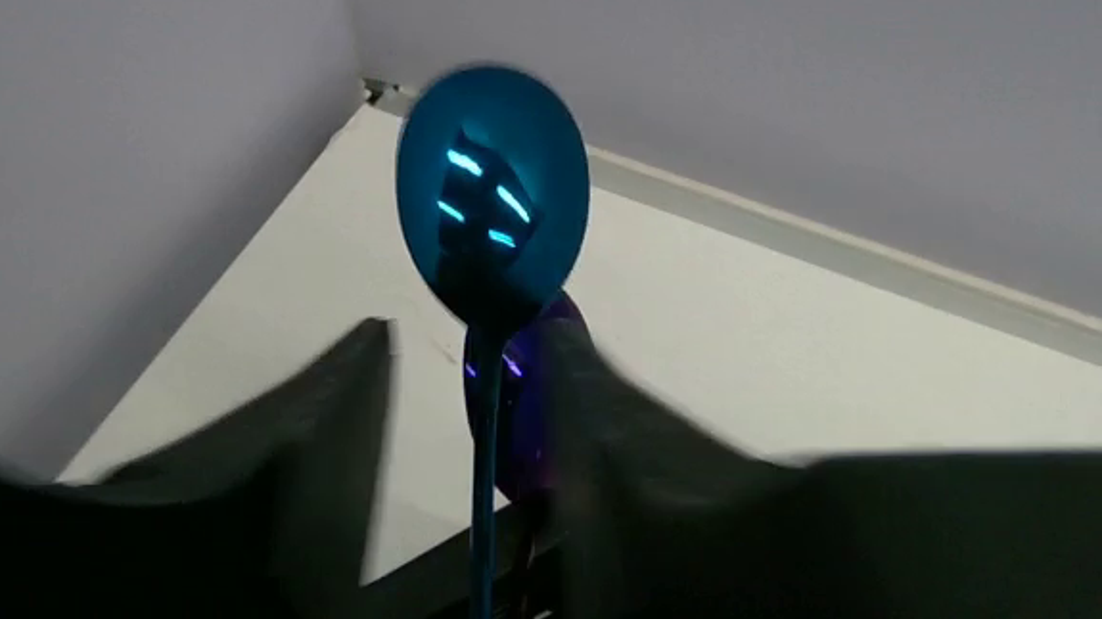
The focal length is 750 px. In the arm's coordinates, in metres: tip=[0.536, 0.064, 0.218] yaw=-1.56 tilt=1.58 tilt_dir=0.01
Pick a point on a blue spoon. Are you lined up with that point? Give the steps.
Blue spoon: at (493, 192)
Spot straight below the gripper: (464, 332)
Gap right in the image ~ 0.005 m
Gap up in the image ~ 0.008 m
Image right, in the arm's axes = (cos(yaw), sin(yaw)) = (cos(-1.56), sin(-1.56)) = (0.011, -1.000)
Image up, in the arm's axes = (-sin(yaw), cos(yaw)) = (1.000, 0.011)
Move = gap right * image right + gap up * image up = 0.005 * (0.011, -1.000) + 0.008 * (1.000, 0.011) = (0.008, -0.005) m
Target = tip + move = (0.536, 0.064) + (0.008, -0.005) = (0.544, 0.059) m
Distance to move = sqrt(0.008**2 + (-0.005)**2) = 0.009 m
Lined up (within 0.02 m)? 0.009 < 0.02, so yes
